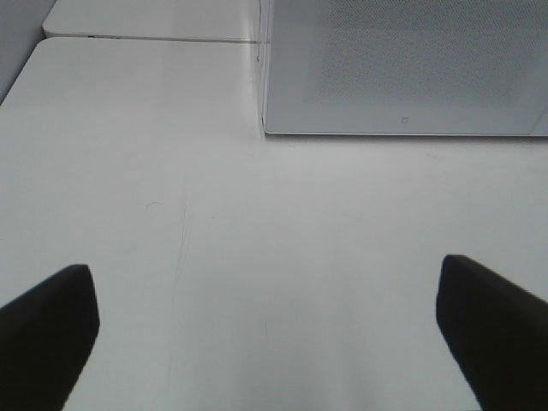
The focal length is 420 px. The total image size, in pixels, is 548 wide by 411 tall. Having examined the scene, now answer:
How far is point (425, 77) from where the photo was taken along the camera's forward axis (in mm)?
476

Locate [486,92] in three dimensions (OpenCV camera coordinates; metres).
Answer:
(0.250, -0.109, 0.497)

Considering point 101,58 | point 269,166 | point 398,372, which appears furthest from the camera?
point 101,58

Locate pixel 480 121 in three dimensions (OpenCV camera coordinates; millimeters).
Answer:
(258, -81, 528)

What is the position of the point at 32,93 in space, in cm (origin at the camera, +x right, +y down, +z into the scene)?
(-32.3, -12.5, 57.5)

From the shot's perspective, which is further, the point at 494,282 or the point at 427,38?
the point at 427,38

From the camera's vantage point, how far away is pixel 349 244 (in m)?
0.435

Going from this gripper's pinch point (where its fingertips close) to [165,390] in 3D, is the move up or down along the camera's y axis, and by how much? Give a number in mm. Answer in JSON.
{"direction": "down", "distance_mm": 128}

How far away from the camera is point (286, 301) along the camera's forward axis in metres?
0.389

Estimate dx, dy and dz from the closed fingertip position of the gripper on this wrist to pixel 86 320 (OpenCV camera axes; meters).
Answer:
(-0.050, 0.004, -0.007)

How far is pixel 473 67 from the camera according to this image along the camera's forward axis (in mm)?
470

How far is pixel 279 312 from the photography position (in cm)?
38.3

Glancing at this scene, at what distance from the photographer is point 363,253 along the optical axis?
16.88 inches

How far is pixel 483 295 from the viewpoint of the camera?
0.328 ft

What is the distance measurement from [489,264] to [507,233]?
1.98 inches

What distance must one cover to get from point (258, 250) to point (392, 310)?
0.139 metres

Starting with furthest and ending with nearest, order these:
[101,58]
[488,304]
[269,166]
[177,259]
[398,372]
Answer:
1. [101,58]
2. [269,166]
3. [177,259]
4. [398,372]
5. [488,304]

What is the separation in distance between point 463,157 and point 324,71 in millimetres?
214

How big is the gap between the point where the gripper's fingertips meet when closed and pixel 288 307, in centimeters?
27.7

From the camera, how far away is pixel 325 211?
46.3cm

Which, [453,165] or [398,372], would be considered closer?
[398,372]

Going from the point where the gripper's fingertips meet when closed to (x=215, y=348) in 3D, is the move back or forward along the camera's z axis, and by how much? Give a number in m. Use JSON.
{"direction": "forward", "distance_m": 0.237}

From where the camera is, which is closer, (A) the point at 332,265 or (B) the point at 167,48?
(A) the point at 332,265

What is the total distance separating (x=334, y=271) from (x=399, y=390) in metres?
0.116

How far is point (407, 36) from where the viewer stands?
0.438m

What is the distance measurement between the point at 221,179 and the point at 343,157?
0.153 metres

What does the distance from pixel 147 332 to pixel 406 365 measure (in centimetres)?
22.1
